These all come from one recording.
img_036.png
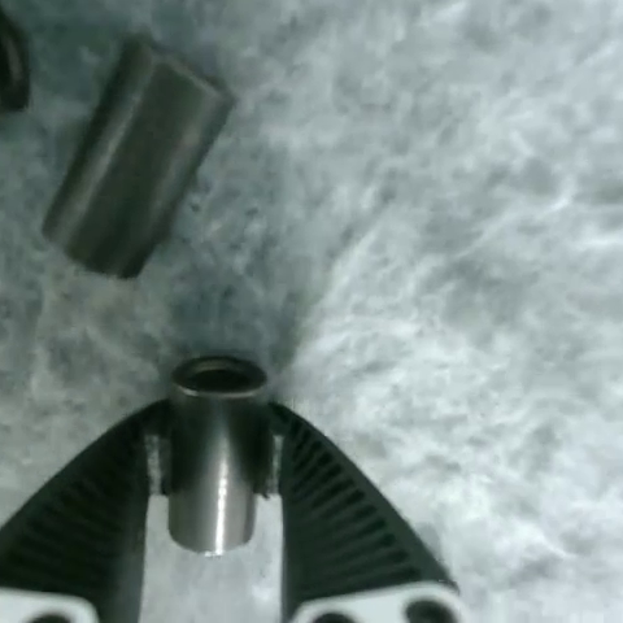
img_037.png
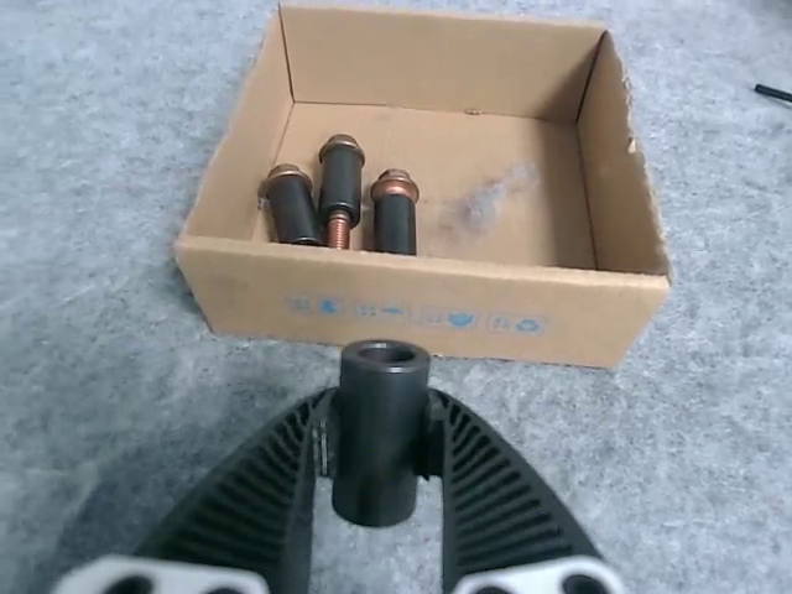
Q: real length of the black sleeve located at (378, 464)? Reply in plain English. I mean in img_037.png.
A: Roughly 0.040 metres at its longest.
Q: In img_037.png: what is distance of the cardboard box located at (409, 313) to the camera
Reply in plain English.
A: Around 0.185 metres.
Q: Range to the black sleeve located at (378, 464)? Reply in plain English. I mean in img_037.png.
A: Approximately 0.116 metres.
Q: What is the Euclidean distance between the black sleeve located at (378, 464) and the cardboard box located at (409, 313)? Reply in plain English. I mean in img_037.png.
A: The distance is about 0.075 metres.
